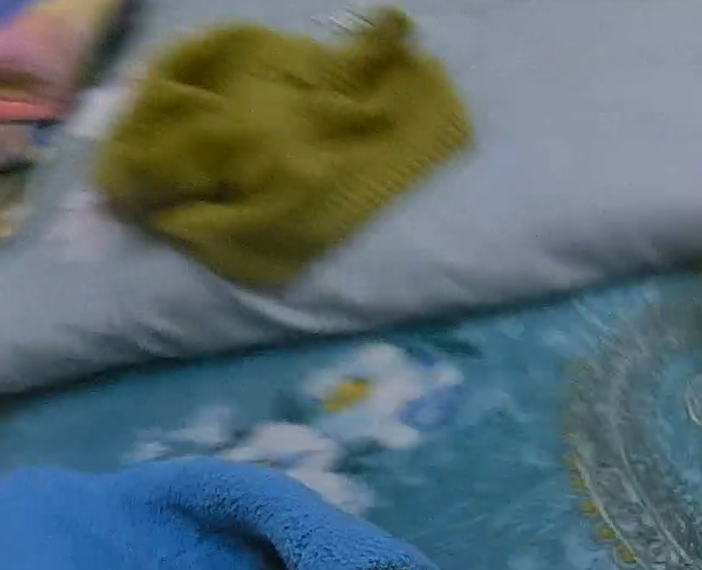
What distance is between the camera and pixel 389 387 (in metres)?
0.38

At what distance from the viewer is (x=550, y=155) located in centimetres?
40.8

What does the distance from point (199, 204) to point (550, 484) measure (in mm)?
286

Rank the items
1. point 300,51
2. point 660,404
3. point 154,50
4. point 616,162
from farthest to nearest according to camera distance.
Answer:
point 154,50, point 300,51, point 616,162, point 660,404

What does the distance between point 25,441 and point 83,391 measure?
6.9cm

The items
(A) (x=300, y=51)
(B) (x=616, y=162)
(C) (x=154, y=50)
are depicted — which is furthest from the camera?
(C) (x=154, y=50)

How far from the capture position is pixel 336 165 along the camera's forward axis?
41.7 cm

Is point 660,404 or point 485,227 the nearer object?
point 660,404

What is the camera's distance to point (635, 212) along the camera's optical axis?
367 mm

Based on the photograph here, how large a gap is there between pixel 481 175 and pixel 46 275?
35.8 centimetres

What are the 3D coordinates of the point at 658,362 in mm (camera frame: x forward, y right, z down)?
(327, 171, 36)

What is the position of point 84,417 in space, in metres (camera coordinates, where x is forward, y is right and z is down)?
(0.472, -0.212, 0.100)

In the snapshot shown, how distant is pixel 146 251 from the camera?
467mm

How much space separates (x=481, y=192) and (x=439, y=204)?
2.9cm

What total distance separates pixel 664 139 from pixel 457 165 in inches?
5.63

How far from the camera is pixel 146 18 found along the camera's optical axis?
3.497ft

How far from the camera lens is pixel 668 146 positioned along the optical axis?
37.7 centimetres

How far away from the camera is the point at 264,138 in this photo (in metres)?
0.41

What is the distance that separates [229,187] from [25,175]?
0.61 m

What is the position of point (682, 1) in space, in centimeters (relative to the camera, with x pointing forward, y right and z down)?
(49.6, 30.2, -27.7)

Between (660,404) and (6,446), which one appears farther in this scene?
(6,446)

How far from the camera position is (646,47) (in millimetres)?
460

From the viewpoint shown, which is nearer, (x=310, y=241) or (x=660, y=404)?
(x=660, y=404)
